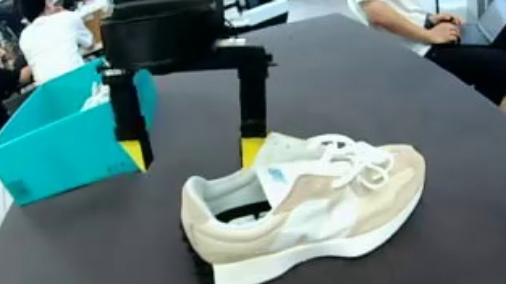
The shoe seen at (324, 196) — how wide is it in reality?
13.0 centimeters

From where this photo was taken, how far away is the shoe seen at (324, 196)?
30.9 centimeters

